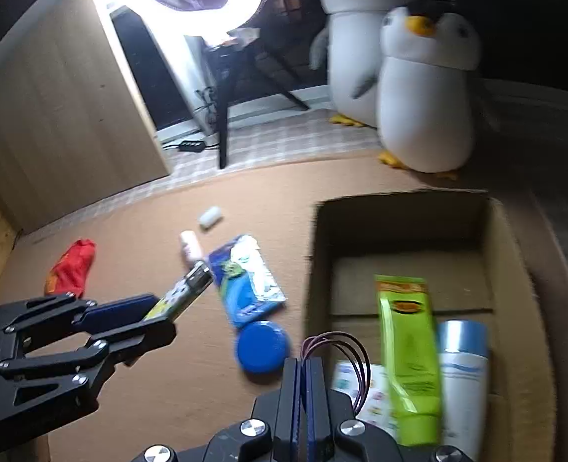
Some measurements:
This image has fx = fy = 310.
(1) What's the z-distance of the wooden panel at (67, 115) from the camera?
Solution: 453 mm
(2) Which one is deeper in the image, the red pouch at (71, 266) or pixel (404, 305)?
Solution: the red pouch at (71, 266)
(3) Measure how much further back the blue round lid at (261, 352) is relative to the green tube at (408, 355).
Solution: 60 mm
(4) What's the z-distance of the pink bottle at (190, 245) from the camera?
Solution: 365 mm
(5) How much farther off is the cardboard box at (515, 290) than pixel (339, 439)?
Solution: 127 mm
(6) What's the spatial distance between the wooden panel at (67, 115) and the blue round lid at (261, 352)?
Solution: 558 mm
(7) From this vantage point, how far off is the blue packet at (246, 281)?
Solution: 320 mm
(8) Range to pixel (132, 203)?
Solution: 512 mm
